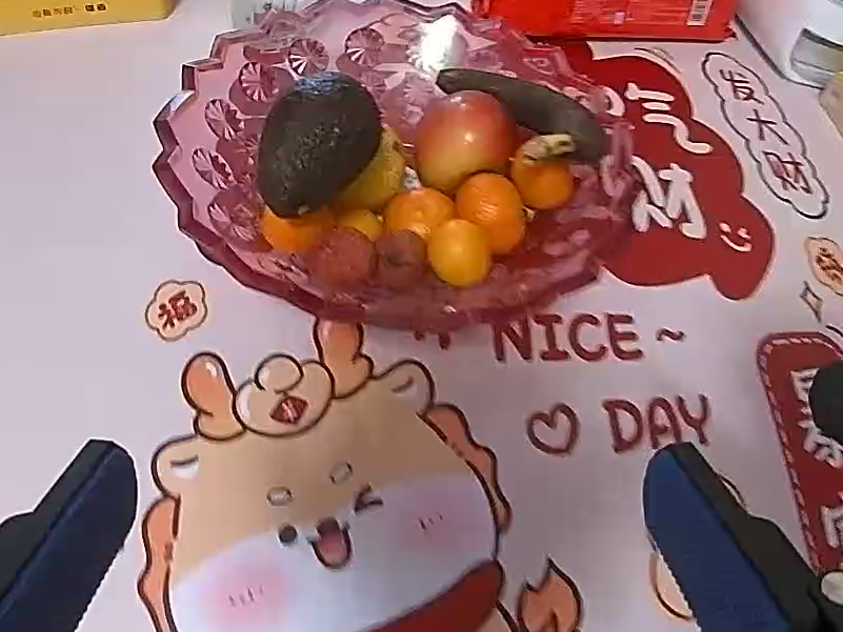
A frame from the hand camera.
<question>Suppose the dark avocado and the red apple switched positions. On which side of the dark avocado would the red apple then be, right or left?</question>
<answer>left</answer>
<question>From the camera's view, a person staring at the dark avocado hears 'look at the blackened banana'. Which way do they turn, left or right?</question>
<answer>right</answer>
